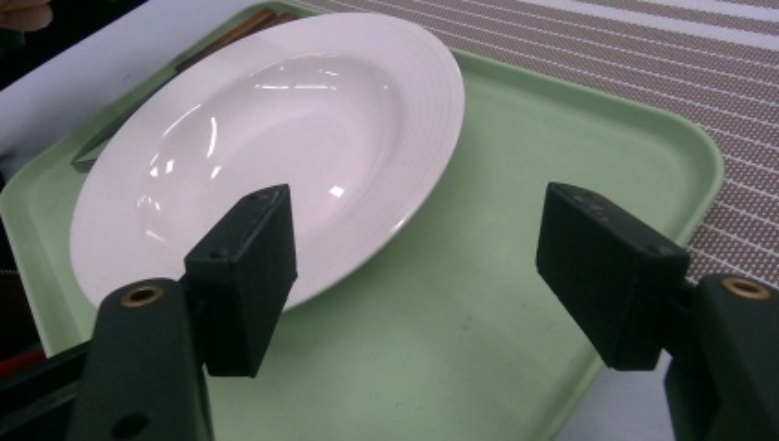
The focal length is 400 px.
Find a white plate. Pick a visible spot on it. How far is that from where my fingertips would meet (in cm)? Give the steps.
Where the fingertips would meet: at (420, 243), depth ≈ 11.2 cm
White plate: at (316, 109), depth ≈ 25.6 cm
Forward = object depth − fingertip depth = 25.6 − 11.2 = 14.4 cm
Right of the fingertips ≈ -5.5 cm
Down from the fingertips ≈ -7.8 cm
Total distance = √(forward² + right² + down²) = √(14.4² + (-5.5)² + (-7.8)²) = 17.3 cm
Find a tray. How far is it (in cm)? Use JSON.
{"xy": [440, 351], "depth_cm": 15.3}
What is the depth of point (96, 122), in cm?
31.6
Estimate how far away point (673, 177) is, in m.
0.168
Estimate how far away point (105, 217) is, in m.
0.209
